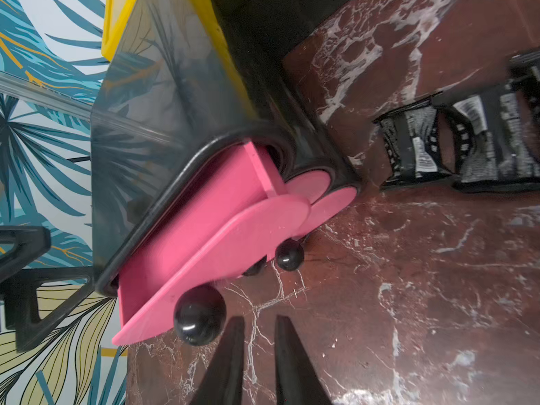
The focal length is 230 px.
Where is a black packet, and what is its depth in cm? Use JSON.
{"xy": [408, 124], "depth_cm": 18.9}
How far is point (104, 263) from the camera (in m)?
0.166
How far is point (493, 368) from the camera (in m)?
0.160
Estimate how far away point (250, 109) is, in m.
0.115
